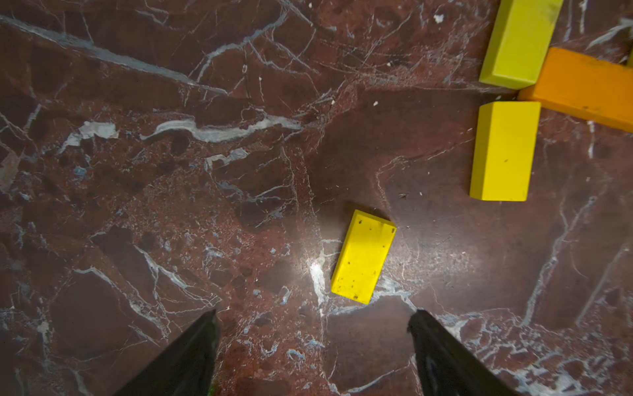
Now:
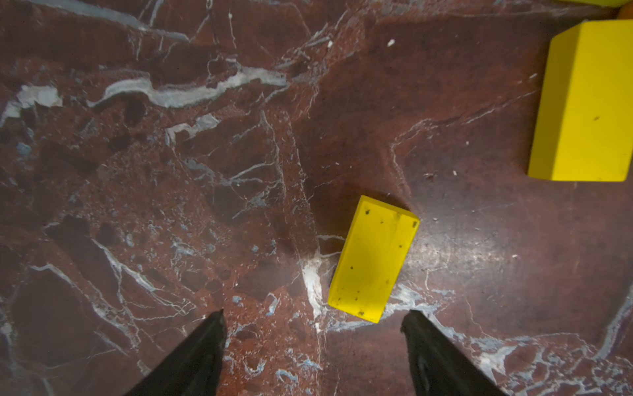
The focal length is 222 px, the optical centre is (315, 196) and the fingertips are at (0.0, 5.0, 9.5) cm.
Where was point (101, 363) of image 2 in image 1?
[132, 353]
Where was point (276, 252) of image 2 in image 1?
[289, 253]
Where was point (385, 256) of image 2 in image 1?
[372, 254]
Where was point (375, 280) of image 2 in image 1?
[365, 272]
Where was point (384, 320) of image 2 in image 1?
[372, 304]
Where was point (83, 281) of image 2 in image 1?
[123, 281]
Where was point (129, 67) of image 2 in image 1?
[177, 111]
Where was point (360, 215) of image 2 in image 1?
[354, 224]
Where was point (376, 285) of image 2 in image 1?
[366, 275]
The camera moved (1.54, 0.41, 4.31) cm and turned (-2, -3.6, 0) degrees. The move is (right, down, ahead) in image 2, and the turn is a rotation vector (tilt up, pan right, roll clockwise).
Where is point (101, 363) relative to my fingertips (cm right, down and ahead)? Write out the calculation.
In image 1: (132, 353)
Lens distortion: small
With the camera's turn undone = (132, 353) rotated by (2, 3.6, 0) degrees = (158, 335)
Disparity in x = 158 − 101 = 57 px
Pixels from centre = 158 − 315 = -157 px
Depth = (focal length × move right − pixels from centre × move ahead) ÷ disparity = (222 × 1.54 − (-157) × 4.31) ÷ 57 = (341.88 − (-676.67)) ÷ 57 = 1018.55 ÷ 57 = 17.9 cm
Right of the camera ≈ -17.4 cm
Down from the camera ≈ 12.6 cm
Offset = (right, down, depth) − fingertips = (-17.4, 12.6, 17.9) − (0.0, 5.0, 9.5) = (-17.4, 7.6, 8.4) cm
Between the fingers? no
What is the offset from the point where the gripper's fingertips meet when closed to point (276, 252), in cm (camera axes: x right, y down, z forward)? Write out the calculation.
In image 1: (289, 253)
Lens distortion: small
With the camera's turn undone = (289, 253) rotated by (2, 3.6, 0) degrees = (303, 245)
Disparity in x = 303 − 276 = 27 px
Pixels from centre = 303 − 315 = -12 px
Depth = (focal length × move right − pixels from centre × move ahead) ÷ disparity = (222 × 1.54 − (-12) × 4.31) ÷ 27 = (341.88 − (-51.72)) ÷ 27 = 393.6 ÷ 27 = 14.6 cm
Right of the camera ≈ -2.5 cm
Down from the camera ≈ 3.5 cm
Offset = (right, down, depth) − fingertips = (-2.5, 3.5, 14.6) − (0.0, 5.0, 9.5) = (-2.5, -1.5, 5.1) cm
Between the fingers? no
